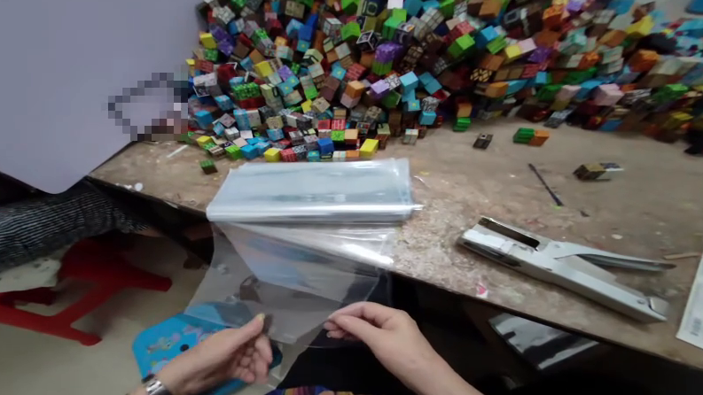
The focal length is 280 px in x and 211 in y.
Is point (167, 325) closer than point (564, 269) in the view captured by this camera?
No

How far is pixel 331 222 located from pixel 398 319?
0.564 ft

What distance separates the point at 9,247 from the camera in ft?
1.728

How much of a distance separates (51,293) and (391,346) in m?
1.617

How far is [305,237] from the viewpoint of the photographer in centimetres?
34.8

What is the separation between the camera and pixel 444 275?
0.309 m

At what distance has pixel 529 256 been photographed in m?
0.301

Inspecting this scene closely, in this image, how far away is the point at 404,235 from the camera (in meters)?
0.355

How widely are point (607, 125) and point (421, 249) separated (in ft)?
1.442

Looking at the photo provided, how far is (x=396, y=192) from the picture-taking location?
39.5cm

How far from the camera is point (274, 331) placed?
0.984 ft

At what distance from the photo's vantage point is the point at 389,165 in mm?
436

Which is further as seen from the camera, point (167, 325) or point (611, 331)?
point (167, 325)

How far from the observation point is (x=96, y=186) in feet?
2.000

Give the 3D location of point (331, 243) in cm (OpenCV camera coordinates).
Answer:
(-2.5, 7.5, 33.8)

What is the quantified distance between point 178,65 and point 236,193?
0.562 m

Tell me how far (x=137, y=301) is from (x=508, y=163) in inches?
52.90

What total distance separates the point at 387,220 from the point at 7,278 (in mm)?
958

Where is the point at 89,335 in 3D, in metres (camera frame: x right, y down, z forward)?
(-0.968, 0.664, 0.836)

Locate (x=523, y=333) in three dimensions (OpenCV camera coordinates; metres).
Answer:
(0.473, 0.494, 0.756)
